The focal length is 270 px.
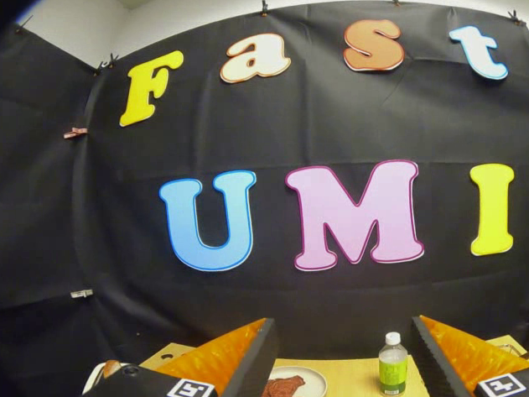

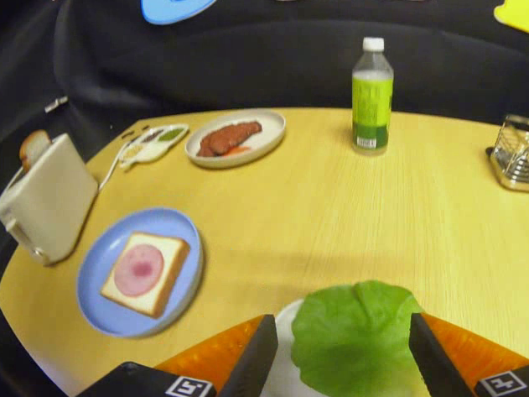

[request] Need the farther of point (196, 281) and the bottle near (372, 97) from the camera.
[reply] The bottle near (372, 97).
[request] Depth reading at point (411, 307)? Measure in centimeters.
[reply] Around 19.4 centimetres.
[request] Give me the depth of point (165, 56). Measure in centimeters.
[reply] Around 65.1 centimetres.
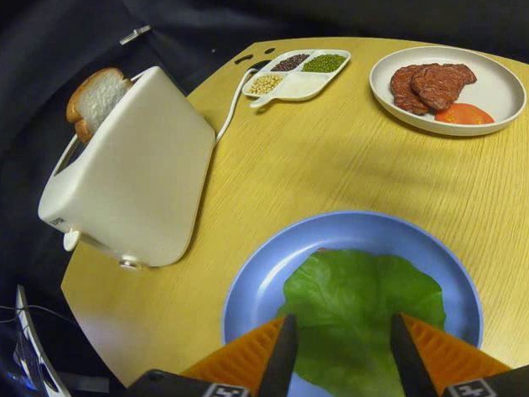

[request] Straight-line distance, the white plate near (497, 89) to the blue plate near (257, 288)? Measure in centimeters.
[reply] Around 39.3 centimetres.
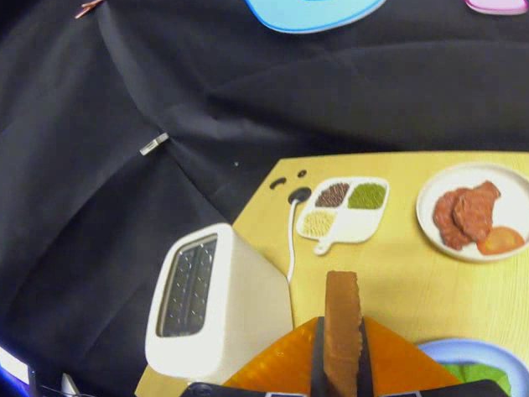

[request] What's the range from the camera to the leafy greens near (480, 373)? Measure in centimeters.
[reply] Around 15.6 centimetres.
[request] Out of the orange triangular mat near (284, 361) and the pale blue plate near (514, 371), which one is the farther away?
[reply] The pale blue plate.
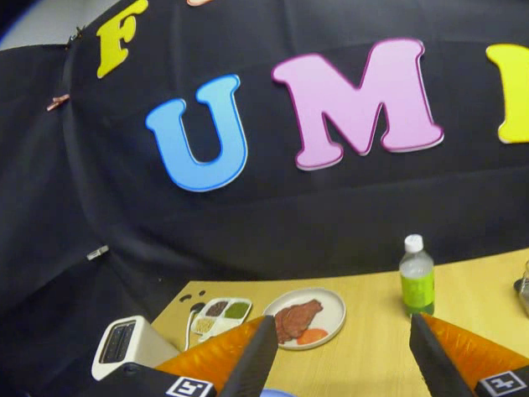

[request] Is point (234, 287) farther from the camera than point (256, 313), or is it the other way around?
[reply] Point (234, 287).
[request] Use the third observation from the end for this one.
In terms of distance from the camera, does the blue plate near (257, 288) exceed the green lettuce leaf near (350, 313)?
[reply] Yes.
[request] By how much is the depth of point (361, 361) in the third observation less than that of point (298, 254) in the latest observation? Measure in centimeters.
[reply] 59.2 centimetres.
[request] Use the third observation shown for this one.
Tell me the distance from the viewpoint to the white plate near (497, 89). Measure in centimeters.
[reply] Around 23.3 centimetres.
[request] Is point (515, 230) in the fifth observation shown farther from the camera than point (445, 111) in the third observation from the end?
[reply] Yes.
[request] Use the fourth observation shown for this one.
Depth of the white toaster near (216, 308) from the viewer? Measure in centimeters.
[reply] Around 23.0 centimetres.
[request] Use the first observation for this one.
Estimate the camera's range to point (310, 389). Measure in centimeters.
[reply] Around 49.4 centimetres.
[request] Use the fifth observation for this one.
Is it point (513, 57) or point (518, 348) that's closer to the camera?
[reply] Point (518, 348).
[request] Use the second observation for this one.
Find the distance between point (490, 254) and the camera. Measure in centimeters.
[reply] Around 22.5 centimetres.
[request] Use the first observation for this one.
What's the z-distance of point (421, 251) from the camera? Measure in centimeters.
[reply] Around 60.6 centimetres.
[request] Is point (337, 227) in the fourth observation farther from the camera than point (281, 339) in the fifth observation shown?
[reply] No.
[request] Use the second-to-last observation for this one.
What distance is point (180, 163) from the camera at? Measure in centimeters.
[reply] Around 85.1 centimetres.
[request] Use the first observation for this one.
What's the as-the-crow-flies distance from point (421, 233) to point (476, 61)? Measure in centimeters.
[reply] Around 63.0 centimetres.
